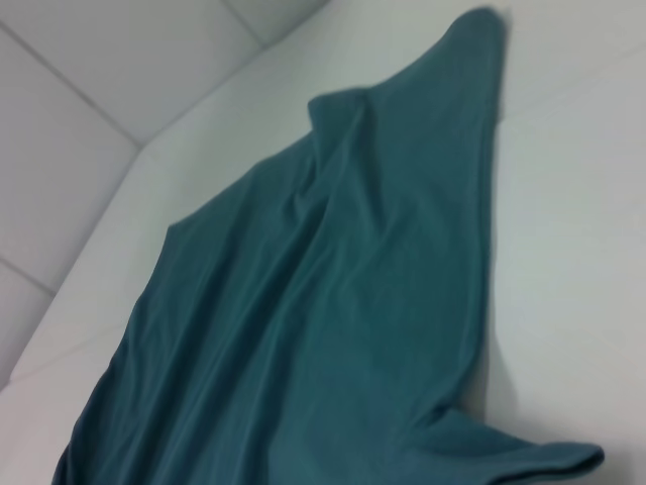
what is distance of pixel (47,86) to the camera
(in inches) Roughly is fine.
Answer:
48
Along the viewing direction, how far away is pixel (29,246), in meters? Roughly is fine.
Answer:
1.12
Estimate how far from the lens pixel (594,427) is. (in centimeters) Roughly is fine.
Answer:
28
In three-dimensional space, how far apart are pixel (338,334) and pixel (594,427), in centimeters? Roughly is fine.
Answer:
20
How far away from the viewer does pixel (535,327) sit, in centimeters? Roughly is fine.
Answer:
33
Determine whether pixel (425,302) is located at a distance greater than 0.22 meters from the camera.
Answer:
Yes
